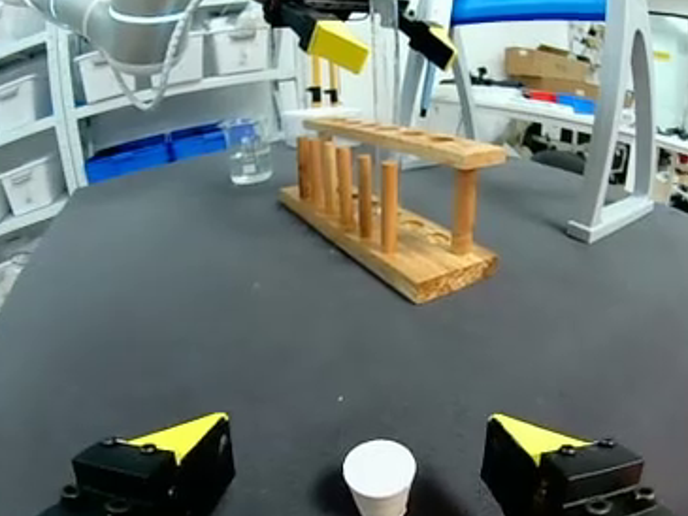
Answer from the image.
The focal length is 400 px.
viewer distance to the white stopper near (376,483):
0.10 m
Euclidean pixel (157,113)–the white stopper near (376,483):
2.46 m
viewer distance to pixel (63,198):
1.59 m
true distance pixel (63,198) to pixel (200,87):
0.87 m
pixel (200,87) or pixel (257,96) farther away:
pixel (257,96)
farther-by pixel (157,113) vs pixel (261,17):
0.54 m
